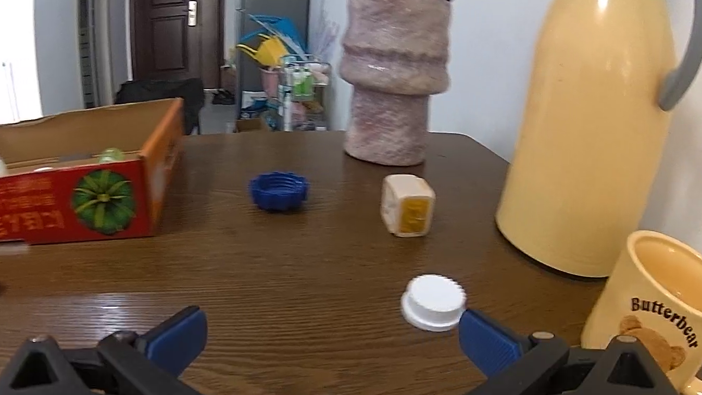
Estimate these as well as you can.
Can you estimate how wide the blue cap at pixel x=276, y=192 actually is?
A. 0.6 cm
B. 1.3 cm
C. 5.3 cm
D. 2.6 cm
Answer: C.
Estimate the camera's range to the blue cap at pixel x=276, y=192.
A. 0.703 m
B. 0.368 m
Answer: B.
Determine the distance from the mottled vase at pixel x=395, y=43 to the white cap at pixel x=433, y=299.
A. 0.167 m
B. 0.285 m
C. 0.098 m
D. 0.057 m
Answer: B.
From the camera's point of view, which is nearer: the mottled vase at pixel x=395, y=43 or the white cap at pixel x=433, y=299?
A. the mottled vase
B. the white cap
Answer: B.
